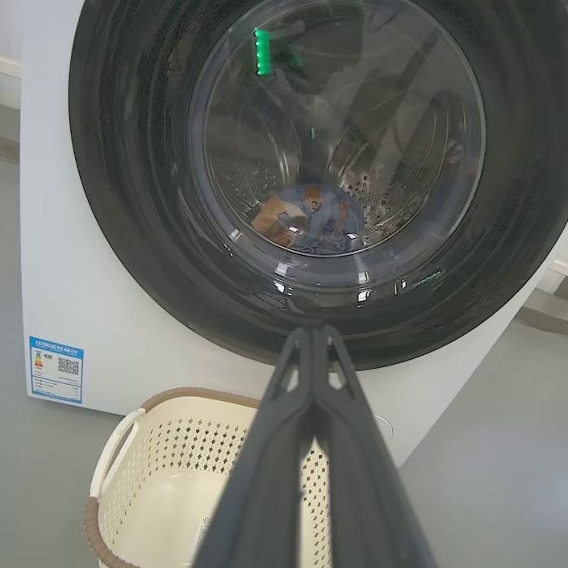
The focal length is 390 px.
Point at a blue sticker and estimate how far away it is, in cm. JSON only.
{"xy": [55, 359], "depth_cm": 49.5}
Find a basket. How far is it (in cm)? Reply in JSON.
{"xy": [159, 482], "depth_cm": 50.1}
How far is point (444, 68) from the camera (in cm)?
36.0
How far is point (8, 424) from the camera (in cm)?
49.6
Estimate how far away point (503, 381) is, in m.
0.98
